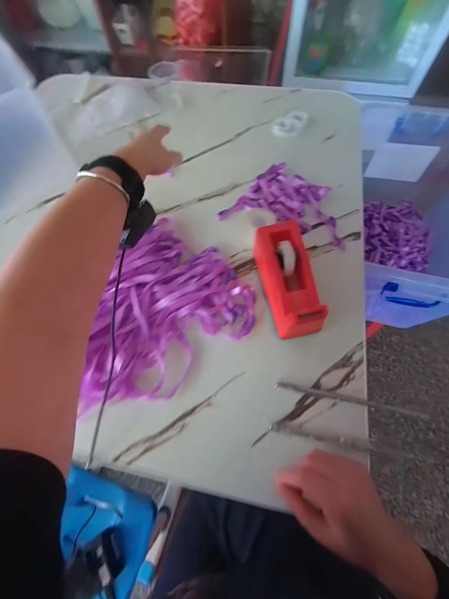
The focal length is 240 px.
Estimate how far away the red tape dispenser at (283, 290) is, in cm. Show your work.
Edges: (272, 224), (306, 335)
Real size ~ 16.1 cm
Size in the image = sqrt((306 - 272)**2 + (335 - 224)**2) = 116 px
Depth = focal length * real size / size in the image = 240 * 16.1 / 116 = 33.3 cm
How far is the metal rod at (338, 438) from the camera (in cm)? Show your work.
Edges: (269, 425), (408, 456)
Real size ~ 16.8 cm
Size in the image = sqrt((408 - 269)**2 + (456 - 425)**2) = 142 px
Depth = focal length * real size / size in the image = 240 * 16.8 / 142 = 28.4 cm
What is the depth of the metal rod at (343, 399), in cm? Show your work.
Edges: (275, 384), (429, 416)
Real size ~ 20.0 cm
Size in the image = sqrt((429 - 275)**2 + (416 - 384)**2) = 157 px
Depth = focal length * real size / size in the image = 240 * 20.0 / 157 = 30.6 cm
